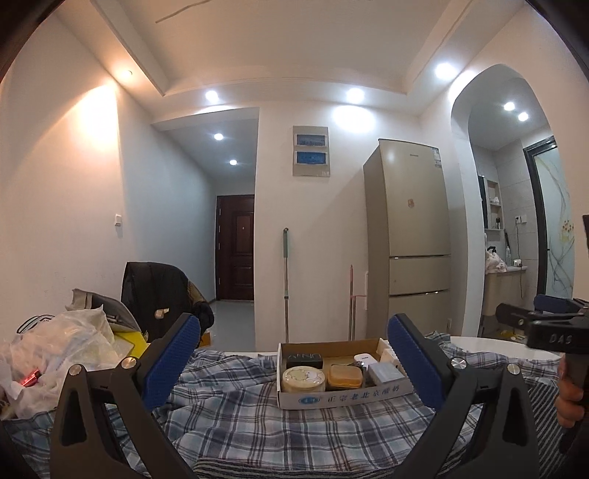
As far as I can tell, the dark chair seen at (x=154, y=294) is 128.1 centimeters from the camera.
The camera's distance to the mop handle seen at (x=286, y=283) comes out to 180.6 centimeters.
Comparing the round cream tin seen at (x=303, y=379) and the refrigerator seen at (x=412, y=235), the more distant object is the refrigerator.
Of the orange case seen at (x=345, y=376) and the shallow cardboard box seen at (x=331, y=399), the lower depth value goes to the shallow cardboard box.
